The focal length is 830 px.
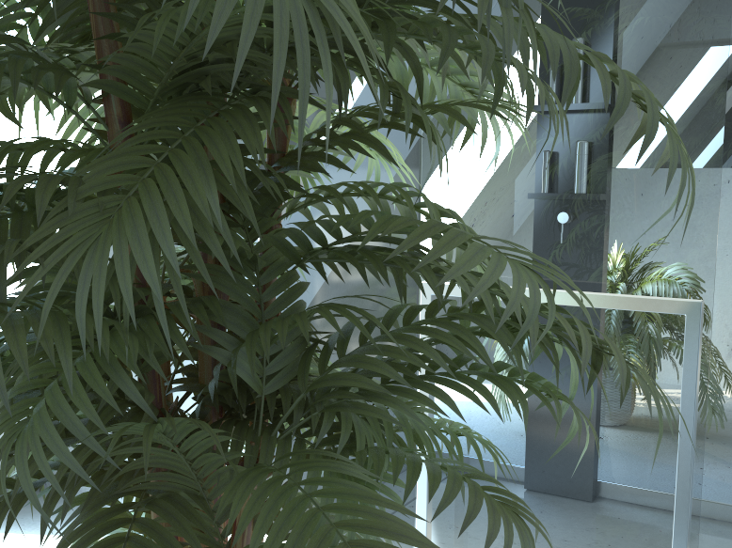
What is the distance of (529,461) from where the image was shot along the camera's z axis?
2.01 meters

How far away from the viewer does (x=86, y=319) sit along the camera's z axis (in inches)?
27.0

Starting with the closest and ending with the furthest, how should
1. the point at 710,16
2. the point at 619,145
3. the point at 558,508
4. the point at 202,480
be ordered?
the point at 202,480
the point at 710,16
the point at 619,145
the point at 558,508

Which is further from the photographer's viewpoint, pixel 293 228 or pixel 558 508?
pixel 558 508

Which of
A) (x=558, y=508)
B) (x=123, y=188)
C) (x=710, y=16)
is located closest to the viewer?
(x=123, y=188)

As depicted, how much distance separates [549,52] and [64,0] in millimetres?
591

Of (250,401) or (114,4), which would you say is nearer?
(114,4)

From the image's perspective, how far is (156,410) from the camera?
0.87m

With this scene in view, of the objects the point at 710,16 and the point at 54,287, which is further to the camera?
the point at 710,16

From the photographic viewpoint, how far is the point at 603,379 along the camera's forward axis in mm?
1904

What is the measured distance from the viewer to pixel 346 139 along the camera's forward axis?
0.89 meters

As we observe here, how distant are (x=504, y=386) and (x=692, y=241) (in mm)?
1077

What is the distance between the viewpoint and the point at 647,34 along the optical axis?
5.91 ft

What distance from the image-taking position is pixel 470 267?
60cm

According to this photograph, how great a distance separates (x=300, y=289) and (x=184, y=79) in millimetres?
253

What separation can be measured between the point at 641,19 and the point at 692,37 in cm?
12

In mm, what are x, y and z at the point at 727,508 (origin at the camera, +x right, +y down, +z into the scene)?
(1196, 778, 2732)

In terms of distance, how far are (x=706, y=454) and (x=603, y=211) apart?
4.27 feet

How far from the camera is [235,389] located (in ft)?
2.62

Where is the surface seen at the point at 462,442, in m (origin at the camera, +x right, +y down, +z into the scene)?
(0.24, 0.43, 2.10)

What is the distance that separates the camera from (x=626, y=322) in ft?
6.13

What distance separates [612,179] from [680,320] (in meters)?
0.34

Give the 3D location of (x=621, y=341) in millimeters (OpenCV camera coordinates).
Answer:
(577, 153, 1877)
